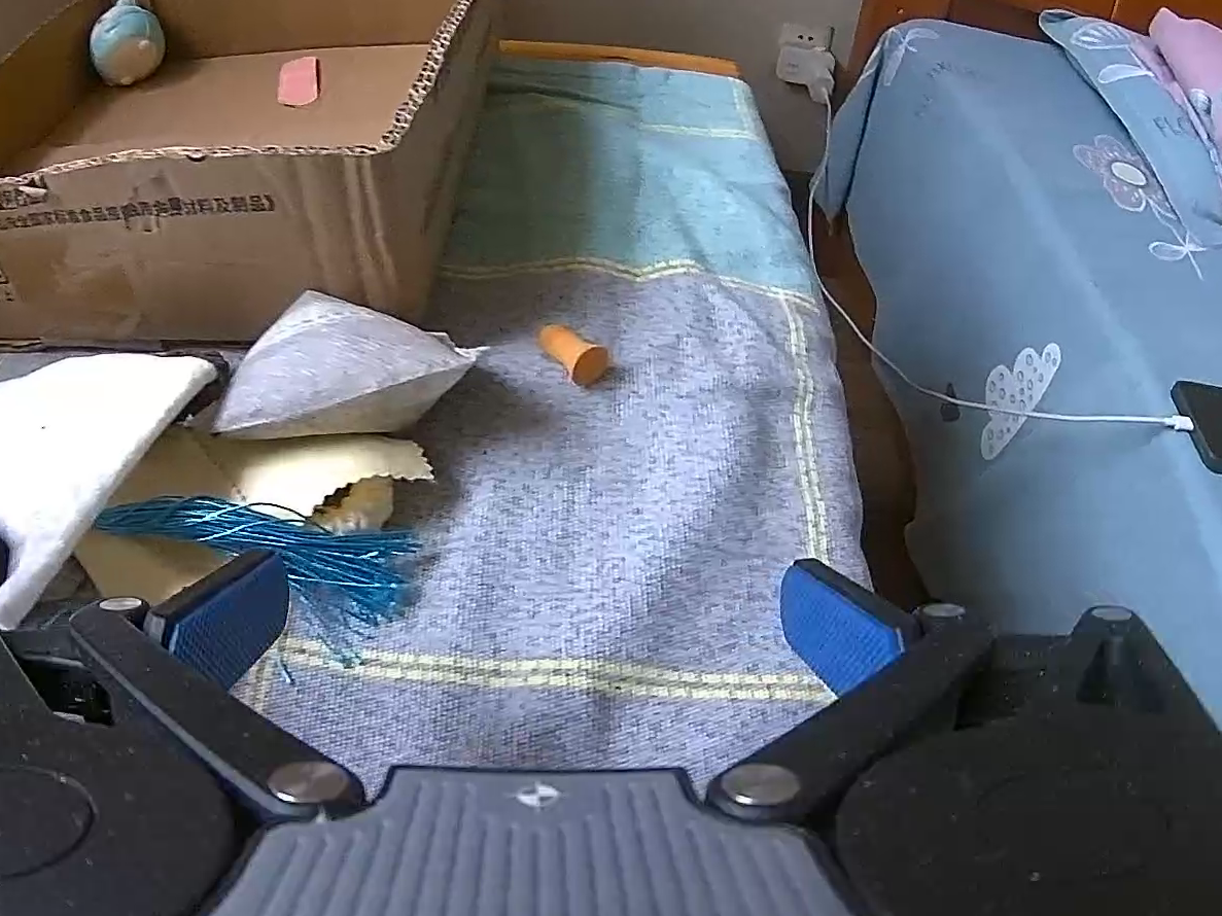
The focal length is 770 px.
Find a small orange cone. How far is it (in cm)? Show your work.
Location: (577, 352)
Opposite edges: (547, 324), (602, 377)
Apparent size = √((602 - 547)² + (377 - 324)²) = 76 px
True size ≈ 2.5 cm
Distance from the camera = focal length · true size / apparent size = 770 · 2.5 / 76 = 25.3 cm
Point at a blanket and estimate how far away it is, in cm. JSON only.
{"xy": [624, 458], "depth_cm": 22.7}
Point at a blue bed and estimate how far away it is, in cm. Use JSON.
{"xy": [1078, 293], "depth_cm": 49.3}
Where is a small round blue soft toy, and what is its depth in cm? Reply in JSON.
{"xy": [128, 43], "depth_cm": 36.0}
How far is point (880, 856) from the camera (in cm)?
4.5
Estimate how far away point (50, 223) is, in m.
0.212
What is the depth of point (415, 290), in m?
0.238
